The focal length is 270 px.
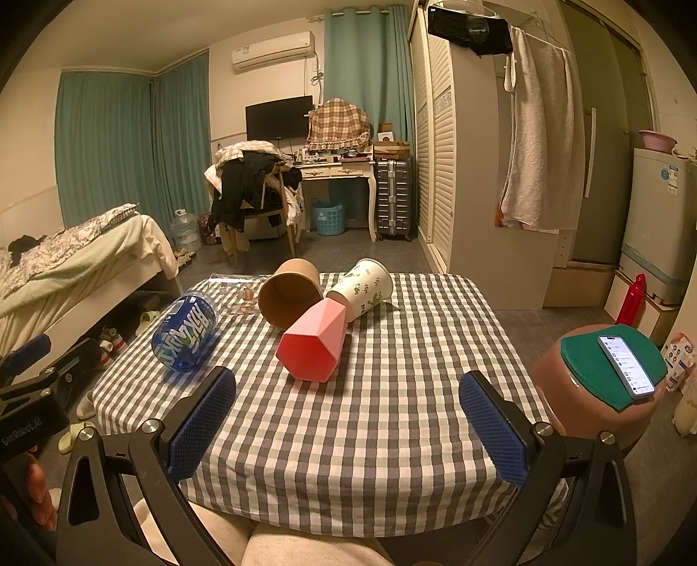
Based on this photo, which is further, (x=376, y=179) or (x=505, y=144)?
(x=376, y=179)

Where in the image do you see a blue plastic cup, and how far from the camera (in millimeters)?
[185,333], 278 millimeters

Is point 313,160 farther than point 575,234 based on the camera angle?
Yes

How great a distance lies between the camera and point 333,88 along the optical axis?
2.069m

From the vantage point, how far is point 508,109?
2.659ft

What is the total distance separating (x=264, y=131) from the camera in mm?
2300

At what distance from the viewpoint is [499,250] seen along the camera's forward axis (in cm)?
111.2

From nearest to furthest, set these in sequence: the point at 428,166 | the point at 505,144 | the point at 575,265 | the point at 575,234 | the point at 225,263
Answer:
the point at 505,144
the point at 575,234
the point at 575,265
the point at 428,166
the point at 225,263

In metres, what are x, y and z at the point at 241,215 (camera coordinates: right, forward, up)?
(-0.716, 1.651, 0.515)

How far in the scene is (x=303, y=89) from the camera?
2.097m

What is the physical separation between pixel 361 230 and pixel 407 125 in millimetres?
1160

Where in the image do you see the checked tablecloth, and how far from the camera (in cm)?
[370,414], 23.8 cm

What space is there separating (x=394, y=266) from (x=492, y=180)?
0.983 m

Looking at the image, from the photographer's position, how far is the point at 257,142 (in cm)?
153.9

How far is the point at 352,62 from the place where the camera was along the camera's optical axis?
1.898 metres

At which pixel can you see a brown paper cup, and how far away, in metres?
(290, 294), 0.384 metres

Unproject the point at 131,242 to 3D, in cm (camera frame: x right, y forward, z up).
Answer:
(-112.0, 103.7, 25.7)

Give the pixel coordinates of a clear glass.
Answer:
(231,292)

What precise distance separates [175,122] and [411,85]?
111.19 inches

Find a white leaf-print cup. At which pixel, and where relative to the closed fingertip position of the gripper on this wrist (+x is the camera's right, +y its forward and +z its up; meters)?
(362, 288), offset (0.018, 0.234, 0.043)

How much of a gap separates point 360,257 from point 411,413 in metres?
1.848

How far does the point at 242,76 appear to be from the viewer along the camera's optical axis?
2.045m

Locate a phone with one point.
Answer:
(627, 366)
